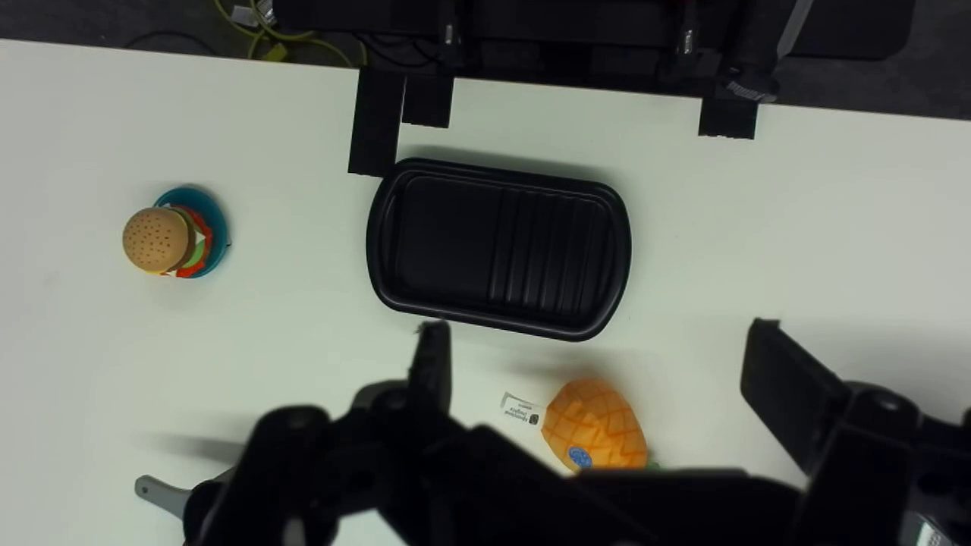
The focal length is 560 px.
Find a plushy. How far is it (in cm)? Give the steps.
Pixel: (595, 425)
Edges: (541, 426), (638, 421)
Apparent size = sqrt((638 - 541)^2 + (426 - 421)^2) = 97 px
Physical size ≈ 8.6 cm
Distance from the camera = focal length * physical size / apparent size = 560 * 8.6 / 97 = 49.6 cm
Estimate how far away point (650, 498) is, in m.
0.091
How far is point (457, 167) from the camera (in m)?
0.556
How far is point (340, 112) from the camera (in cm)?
58.8
